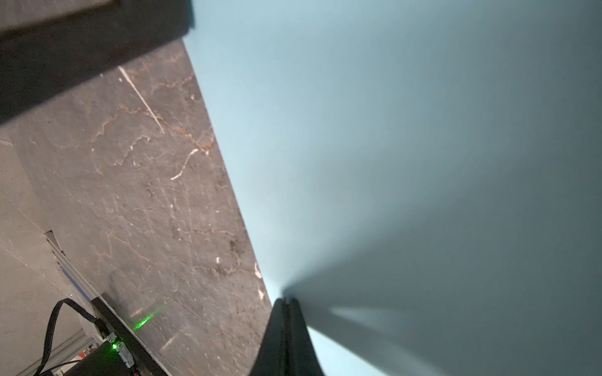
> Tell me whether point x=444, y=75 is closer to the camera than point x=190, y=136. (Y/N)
Y
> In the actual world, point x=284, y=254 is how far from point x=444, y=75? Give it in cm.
Approx. 7.2cm
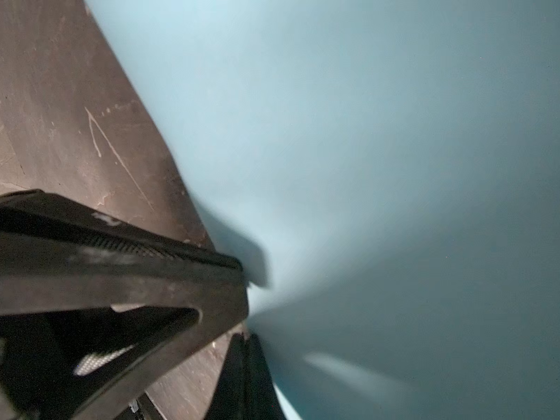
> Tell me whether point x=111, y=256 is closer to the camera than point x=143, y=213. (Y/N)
Y
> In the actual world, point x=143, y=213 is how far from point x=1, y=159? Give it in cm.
Approx. 47.5cm
